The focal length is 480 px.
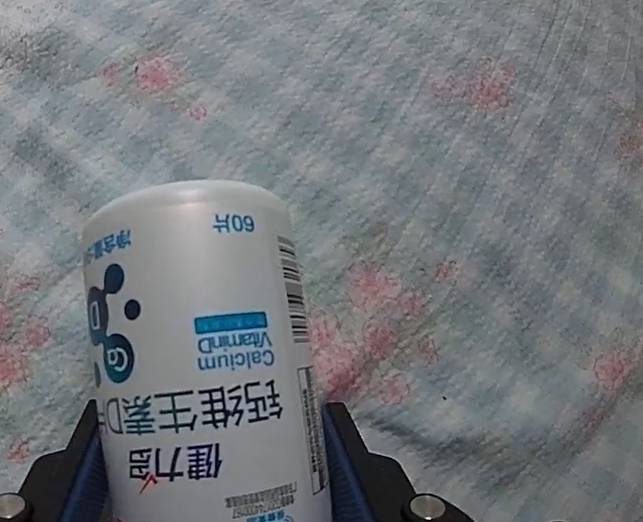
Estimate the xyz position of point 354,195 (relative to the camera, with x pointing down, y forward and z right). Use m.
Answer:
(-0.019, 0.136, 0.010)

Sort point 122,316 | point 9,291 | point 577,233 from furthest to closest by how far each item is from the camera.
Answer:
point 577,233
point 9,291
point 122,316

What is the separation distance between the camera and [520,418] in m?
0.127

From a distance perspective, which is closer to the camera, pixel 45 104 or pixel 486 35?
pixel 45 104

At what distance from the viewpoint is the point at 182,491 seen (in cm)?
7.4

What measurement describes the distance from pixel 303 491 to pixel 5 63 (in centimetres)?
16.7

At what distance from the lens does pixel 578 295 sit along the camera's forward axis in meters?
0.138

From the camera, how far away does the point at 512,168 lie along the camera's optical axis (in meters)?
0.145

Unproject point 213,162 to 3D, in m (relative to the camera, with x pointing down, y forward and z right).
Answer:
(-0.029, 0.133, -0.030)

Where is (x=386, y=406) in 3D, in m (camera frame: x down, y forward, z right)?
(0.038, 0.124, 0.018)

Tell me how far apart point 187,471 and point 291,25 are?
0.137 m

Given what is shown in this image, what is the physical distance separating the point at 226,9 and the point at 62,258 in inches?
3.90

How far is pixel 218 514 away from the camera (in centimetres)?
7.4

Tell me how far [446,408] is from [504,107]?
99 millimetres

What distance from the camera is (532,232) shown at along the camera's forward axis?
0.463 ft

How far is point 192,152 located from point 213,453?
88mm

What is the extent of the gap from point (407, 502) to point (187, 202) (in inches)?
2.71

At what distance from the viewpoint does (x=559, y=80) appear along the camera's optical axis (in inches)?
6.21

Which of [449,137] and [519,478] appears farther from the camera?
[449,137]

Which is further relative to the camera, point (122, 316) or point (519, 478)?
point (519, 478)

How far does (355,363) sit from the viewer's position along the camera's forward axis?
12.5cm

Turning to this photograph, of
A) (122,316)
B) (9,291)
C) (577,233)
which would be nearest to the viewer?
(122,316)

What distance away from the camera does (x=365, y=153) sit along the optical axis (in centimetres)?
13.9
